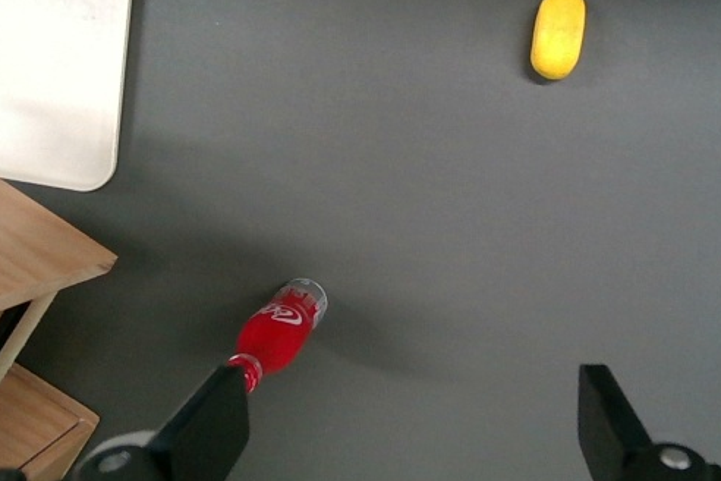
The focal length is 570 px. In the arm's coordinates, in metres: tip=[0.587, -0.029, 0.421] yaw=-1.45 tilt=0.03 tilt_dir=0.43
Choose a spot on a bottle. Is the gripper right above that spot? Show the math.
Bottle: at (277, 332)
Spot straight below the gripper: (438, 190)
Error right in the image ≈ -0.138 m
Error up in the image ≈ -0.104 m
Image right, in the arm's axes = (cos(yaw), sin(yaw)) = (cos(-1.45), sin(-1.45)) = (0.121, -0.993)
Image up, in the arm's axes = (-sin(yaw), cos(yaw)) = (0.993, 0.121)
Move = error right × image right + error up × image up = -0.138 × (0.121, -0.993) + (-0.104) × (0.993, 0.121) = (-0.120, 0.124) m
Target = tip + move = (0.587, -0.029) + (-0.120, 0.124) = (0.467, 0.095) m
Length of the move = √((-0.120)² + 0.124²) = 0.173 m
Lined up (within 0.02 m)? 0.173 ≥ 0.02, so no
